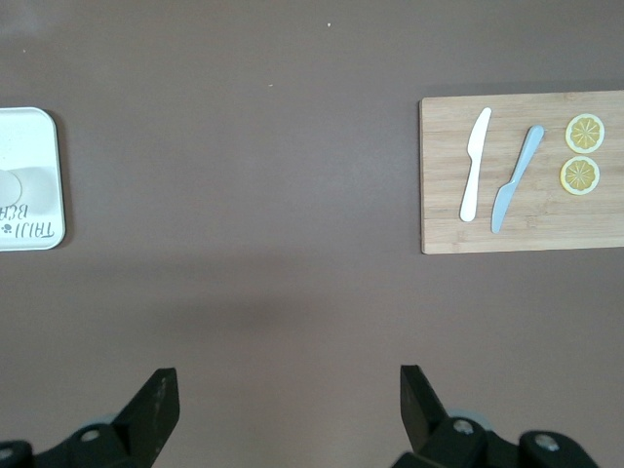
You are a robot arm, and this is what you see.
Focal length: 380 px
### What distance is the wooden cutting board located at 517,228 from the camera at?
58.3 cm

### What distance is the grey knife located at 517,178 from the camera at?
57.3 cm

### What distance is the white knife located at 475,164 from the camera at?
57.1 cm

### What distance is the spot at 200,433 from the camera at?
62.6 cm

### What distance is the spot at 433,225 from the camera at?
58.3 cm

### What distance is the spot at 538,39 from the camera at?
57.1 cm

